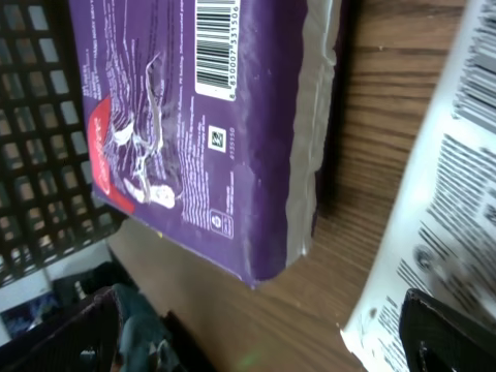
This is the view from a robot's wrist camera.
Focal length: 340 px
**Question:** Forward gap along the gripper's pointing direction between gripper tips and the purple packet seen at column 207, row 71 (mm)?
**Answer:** 46 mm

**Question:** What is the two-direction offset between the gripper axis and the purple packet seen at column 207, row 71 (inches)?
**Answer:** left: 0.7 in, up: 2.3 in

